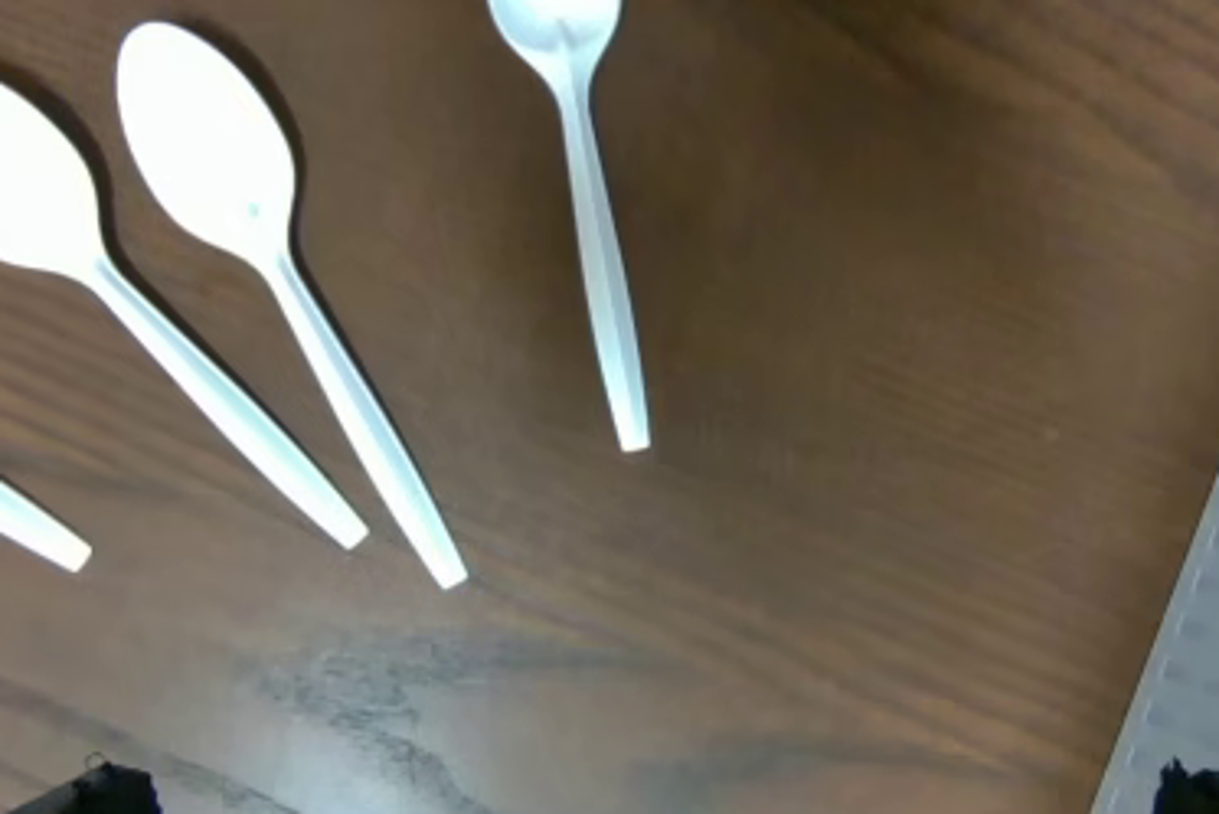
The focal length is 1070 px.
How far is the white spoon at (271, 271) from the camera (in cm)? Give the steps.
Physical size ~ 15.0 cm
Endpoints: (148, 23), (399, 526)
Size in the image = sqrt((399 - 148)**2 + (526 - 23)**2) = 562 px
Distance from the camera = focal length * physical size / size in the image = 1070 * 15.0 / 562 = 28.6 cm
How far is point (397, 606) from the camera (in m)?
0.295
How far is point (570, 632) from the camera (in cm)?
30.0
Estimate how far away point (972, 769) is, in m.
0.311
